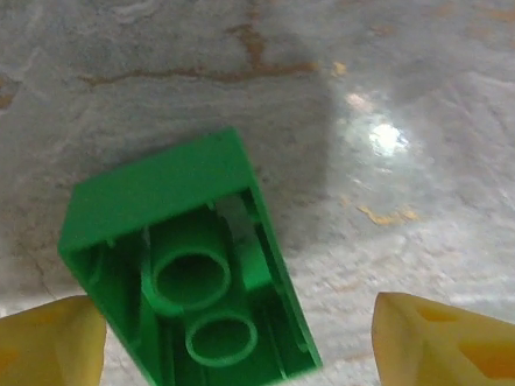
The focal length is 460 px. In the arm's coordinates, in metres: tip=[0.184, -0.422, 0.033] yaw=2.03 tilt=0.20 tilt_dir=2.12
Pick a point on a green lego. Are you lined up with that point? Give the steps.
Green lego: pixel (190, 268)
Spot straight below the gripper: (237, 319)
Offset right in the picture: about -0.009 m
Offset up in the picture: about 0.017 m
Picture right, in the arm's axes = (cos(yaw), sin(yaw)) = (cos(2.03), sin(2.03)) = (-0.443, 0.896)
Picture up, in the arm's axes = (-sin(yaw), cos(yaw)) = (-0.896, -0.443)
Move = offset right * picture right + offset up * picture up = -0.009 * (-0.443, 0.896) + 0.017 * (-0.896, -0.443) = (-0.011, -0.016) m
New position = tip + move = (0.184, -0.422) + (-0.011, -0.016) = (0.173, -0.438) m
Length of the move = sqrt((-0.011)^2 + (-0.016)^2) = 0.019 m
Lined up (within 0.02 m)? 0.019 < 0.02, so yes
